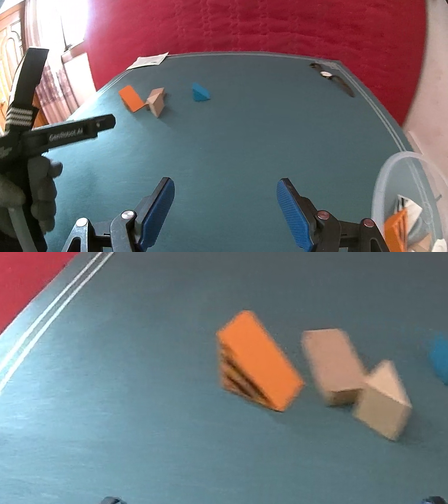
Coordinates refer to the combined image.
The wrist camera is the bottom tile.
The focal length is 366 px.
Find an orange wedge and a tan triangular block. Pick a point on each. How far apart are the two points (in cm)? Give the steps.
Orange wedge: pixel (259, 369), depth ~ 20.7 cm
Tan triangular block: pixel (384, 407), depth ~ 19.3 cm
Difference in the image plane ~ 7.2 cm
Depth difference = 20.7 - 19.3 = 1.4 cm
Straight-line distance = sqrt(difference in the image plane**2 + depth difference**2) = sqrt(7.2**2 + 1.4**2) = 7.3 cm
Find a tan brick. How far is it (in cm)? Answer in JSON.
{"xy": [333, 366], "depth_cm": 22.5}
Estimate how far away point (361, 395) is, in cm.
20.2
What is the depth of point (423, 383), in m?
0.241
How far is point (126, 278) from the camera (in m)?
0.319
